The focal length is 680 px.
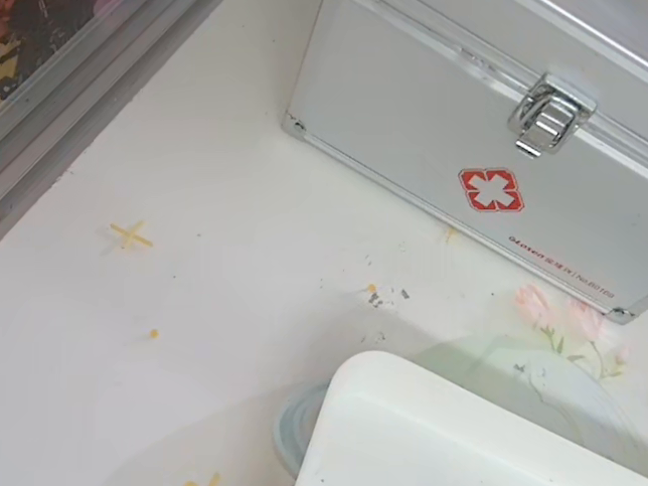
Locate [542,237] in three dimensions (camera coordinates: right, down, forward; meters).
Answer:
(0.130, -0.002, 0.392)

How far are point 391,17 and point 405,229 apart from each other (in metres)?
0.126

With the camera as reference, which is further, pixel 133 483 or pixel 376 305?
pixel 376 305

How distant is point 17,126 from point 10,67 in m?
0.032

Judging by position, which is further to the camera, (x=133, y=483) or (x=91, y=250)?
(x=91, y=250)

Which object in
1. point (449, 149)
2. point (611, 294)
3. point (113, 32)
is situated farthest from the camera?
point (113, 32)

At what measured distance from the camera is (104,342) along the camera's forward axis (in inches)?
13.34

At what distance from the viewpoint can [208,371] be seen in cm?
34.3

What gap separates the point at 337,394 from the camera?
348 millimetres

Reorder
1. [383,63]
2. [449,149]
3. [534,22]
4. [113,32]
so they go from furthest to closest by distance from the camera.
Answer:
[113,32] → [449,149] → [383,63] → [534,22]

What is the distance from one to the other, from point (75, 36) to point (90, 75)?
0.127 ft

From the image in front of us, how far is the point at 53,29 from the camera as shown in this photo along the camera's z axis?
440 millimetres

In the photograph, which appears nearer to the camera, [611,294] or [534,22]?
[534,22]

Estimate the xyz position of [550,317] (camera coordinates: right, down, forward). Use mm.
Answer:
(142, 44, 410)

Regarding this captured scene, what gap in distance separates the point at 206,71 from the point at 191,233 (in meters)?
0.106

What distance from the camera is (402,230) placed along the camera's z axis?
41.0cm

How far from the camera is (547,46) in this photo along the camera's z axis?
305 mm

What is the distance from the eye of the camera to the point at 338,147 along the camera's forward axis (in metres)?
0.411

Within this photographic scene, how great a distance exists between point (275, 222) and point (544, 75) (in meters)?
0.164

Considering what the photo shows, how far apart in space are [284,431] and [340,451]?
0.099 ft

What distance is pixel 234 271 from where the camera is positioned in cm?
37.2

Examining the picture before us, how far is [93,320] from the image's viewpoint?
342 mm

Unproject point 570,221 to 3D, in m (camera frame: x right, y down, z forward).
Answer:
(0.139, -0.011, 0.373)
